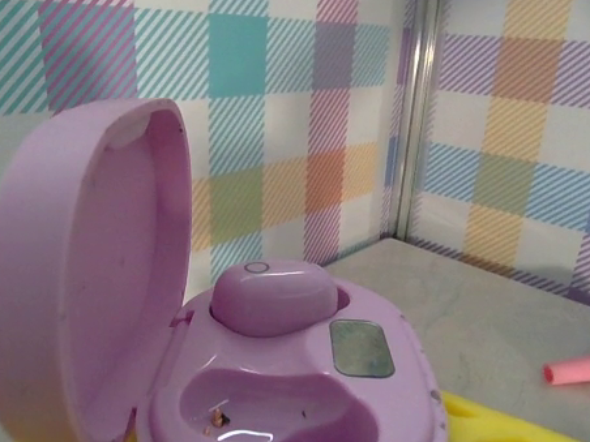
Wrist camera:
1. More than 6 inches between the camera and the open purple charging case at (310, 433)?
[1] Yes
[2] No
[2]
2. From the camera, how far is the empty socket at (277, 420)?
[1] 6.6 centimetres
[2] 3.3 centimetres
[1]
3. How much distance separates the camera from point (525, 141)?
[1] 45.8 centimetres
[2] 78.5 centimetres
[2]
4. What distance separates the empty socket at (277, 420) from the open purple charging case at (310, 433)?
0.4 centimetres.
